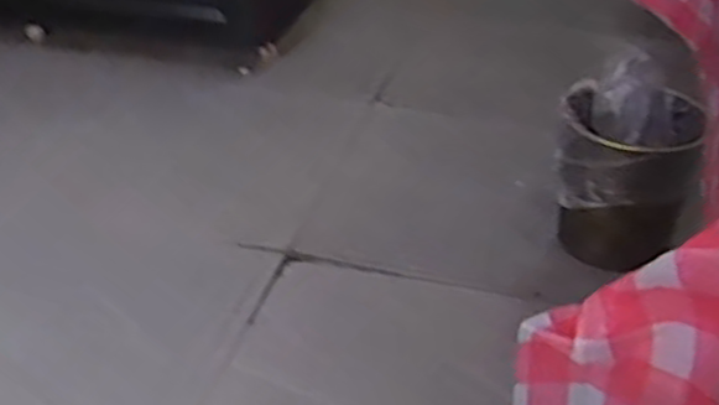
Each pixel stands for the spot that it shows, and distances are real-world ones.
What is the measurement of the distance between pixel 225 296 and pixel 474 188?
0.60m

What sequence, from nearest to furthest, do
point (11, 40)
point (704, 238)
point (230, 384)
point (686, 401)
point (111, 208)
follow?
point (704, 238)
point (686, 401)
point (230, 384)
point (111, 208)
point (11, 40)

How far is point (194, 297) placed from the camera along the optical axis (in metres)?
1.48

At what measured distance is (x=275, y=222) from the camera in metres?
2.02

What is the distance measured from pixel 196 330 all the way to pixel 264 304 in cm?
13.0

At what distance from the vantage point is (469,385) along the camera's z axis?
1364 millimetres

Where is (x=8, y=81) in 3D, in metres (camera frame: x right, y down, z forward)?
(-0.734, -0.253, 1.909)

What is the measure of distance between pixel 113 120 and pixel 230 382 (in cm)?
85.3

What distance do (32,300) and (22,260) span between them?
0.326 feet

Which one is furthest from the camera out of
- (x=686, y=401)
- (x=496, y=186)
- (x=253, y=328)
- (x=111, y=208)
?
(x=496, y=186)

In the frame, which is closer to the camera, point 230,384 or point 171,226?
point 230,384

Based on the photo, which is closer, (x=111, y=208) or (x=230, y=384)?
(x=230, y=384)

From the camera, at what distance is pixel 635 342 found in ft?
2.06

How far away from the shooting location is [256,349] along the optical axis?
137.1 centimetres

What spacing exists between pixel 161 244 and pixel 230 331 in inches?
10.80

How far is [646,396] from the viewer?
632 millimetres

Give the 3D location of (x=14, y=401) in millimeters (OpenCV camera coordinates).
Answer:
(-482, 278, 1282)

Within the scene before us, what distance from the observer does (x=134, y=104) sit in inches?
78.49

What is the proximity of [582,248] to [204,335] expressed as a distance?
69.6 centimetres

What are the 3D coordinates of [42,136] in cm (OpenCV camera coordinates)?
(-64.3, -13.3, 185.9)

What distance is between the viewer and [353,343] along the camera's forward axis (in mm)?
1414

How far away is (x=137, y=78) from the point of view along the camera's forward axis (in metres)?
2.04

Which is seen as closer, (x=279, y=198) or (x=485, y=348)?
(x=485, y=348)
